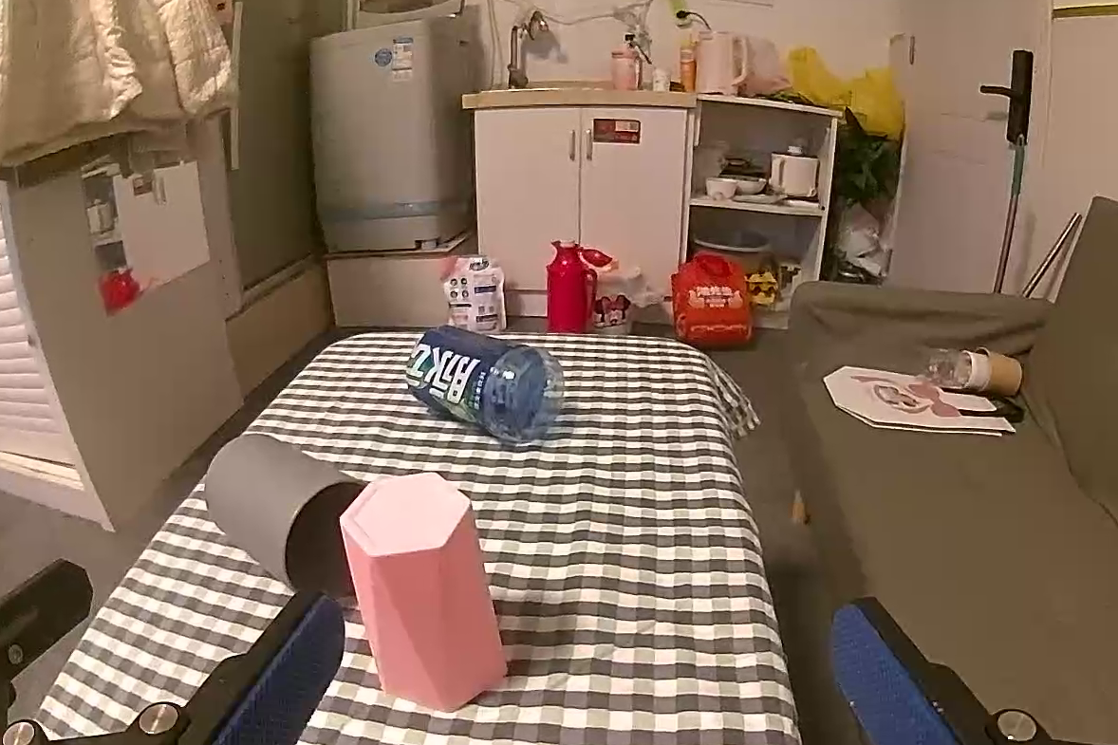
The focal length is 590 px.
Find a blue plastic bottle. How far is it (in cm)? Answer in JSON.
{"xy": [497, 386], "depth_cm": 40.4}
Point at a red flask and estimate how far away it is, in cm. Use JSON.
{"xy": [571, 279], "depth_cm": 161.1}
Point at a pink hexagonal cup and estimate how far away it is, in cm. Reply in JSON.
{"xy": [408, 532], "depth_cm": 21.2}
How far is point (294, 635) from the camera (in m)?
0.084
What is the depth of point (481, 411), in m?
0.411
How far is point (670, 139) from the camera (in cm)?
171.6
